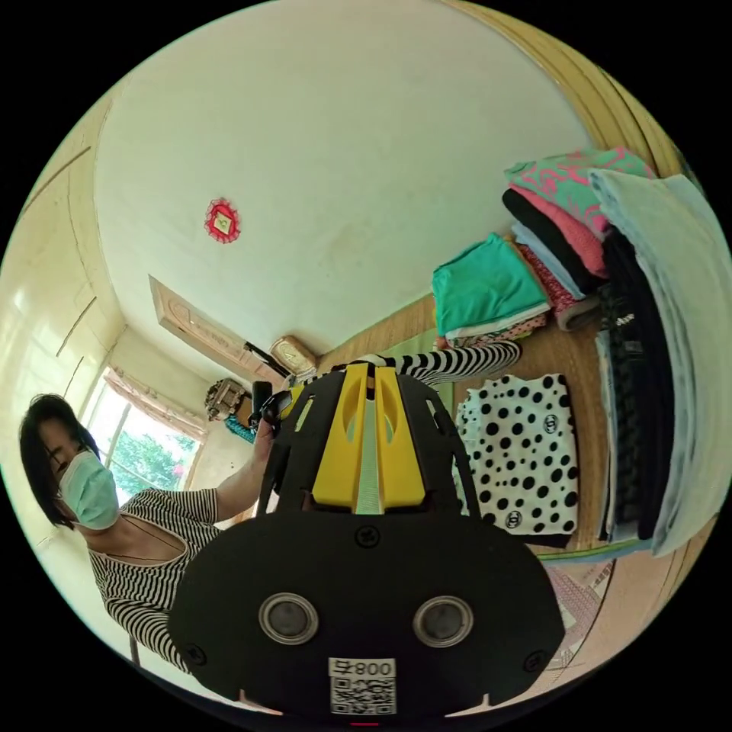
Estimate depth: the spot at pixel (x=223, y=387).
93.6 in
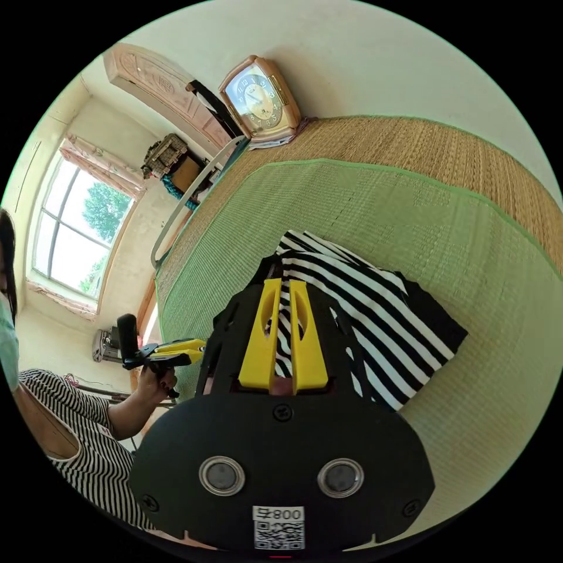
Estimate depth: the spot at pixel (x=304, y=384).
2.3 in
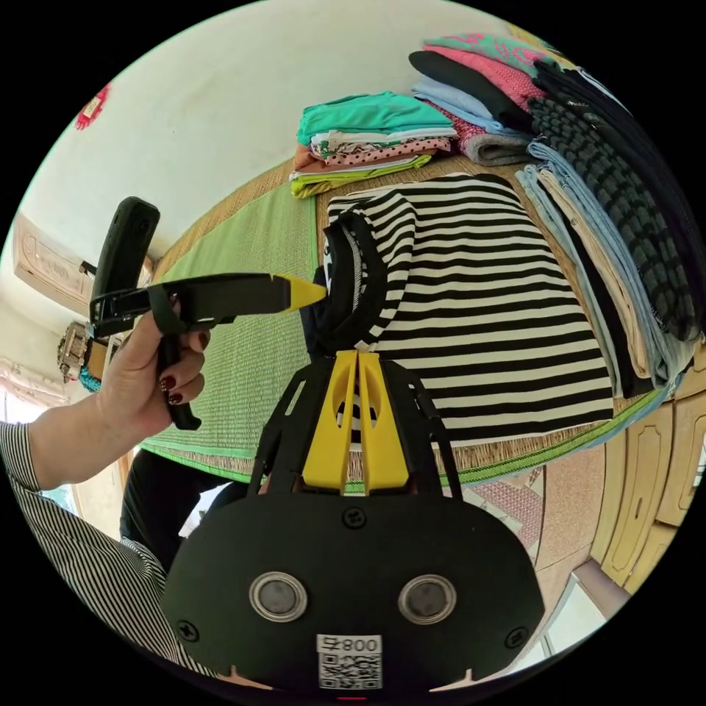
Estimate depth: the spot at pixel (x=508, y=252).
7.2 in
